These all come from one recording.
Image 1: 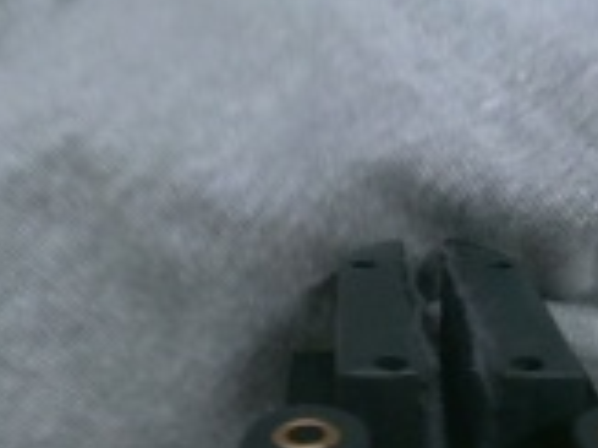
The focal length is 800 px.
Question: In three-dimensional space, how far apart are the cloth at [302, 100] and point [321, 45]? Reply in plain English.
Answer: I'd say 16 mm.

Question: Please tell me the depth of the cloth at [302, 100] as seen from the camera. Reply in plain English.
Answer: About 135 mm from the camera.

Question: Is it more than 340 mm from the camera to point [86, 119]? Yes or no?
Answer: no

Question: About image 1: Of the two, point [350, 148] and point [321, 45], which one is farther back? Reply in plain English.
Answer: Point [321, 45] is the farther one.

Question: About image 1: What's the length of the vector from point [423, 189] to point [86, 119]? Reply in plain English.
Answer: Somewhere around 61 mm.

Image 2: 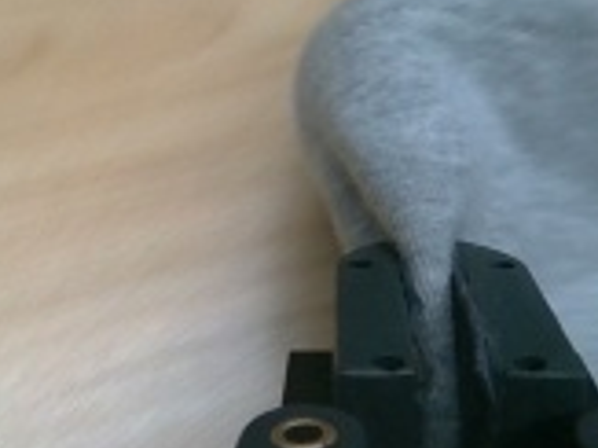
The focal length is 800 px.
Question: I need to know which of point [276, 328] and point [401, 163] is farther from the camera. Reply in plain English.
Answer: Point [276, 328], I'd say.

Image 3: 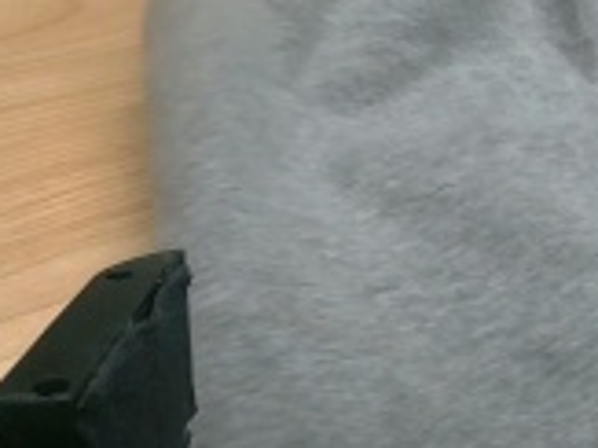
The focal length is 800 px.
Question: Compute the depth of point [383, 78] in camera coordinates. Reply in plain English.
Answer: Roughly 211 mm from the viewpoint.

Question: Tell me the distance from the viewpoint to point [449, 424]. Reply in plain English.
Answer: 153 mm, roughly.

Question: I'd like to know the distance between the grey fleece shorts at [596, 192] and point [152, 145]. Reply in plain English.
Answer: Approximately 109 mm.

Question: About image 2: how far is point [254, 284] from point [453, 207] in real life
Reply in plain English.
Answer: Around 46 mm.

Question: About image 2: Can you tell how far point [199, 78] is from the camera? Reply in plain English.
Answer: I'd estimate 180 mm.

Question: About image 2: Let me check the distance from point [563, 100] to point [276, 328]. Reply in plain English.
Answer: 84 mm or so.

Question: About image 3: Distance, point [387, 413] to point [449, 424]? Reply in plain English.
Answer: It comes to 12 mm.

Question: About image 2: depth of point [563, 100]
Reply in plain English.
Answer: It's roughly 177 mm from the lens.

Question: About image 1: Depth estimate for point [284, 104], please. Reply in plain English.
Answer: Roughly 136 mm.

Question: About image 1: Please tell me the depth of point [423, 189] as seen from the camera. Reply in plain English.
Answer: About 121 mm from the camera.

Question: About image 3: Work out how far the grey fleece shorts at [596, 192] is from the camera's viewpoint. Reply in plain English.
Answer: Approximately 191 mm.

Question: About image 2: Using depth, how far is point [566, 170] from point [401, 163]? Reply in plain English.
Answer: Best guess: 59 mm.

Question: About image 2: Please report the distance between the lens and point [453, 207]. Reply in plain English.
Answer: Maybe 124 mm.

